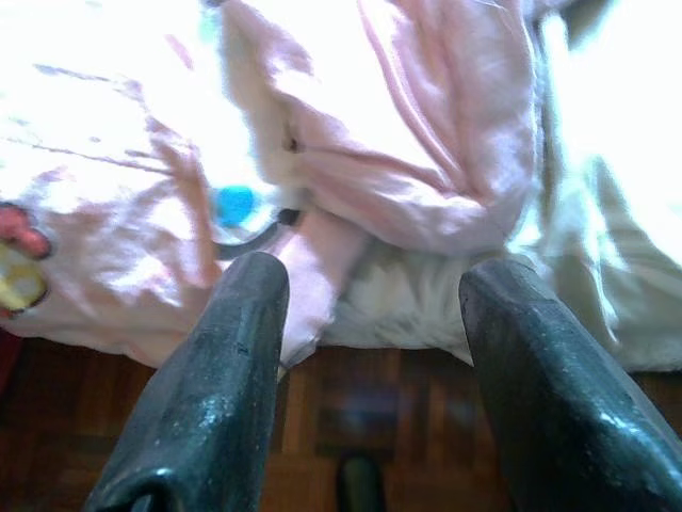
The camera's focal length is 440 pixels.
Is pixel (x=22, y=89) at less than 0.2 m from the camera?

no

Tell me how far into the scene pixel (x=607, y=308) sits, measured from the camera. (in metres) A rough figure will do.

0.31 m

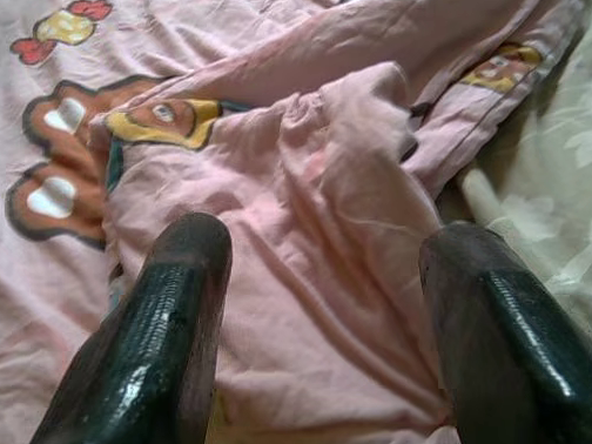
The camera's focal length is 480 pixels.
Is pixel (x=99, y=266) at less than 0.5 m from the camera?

yes

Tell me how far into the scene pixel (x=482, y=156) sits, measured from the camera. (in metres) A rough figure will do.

0.36 m

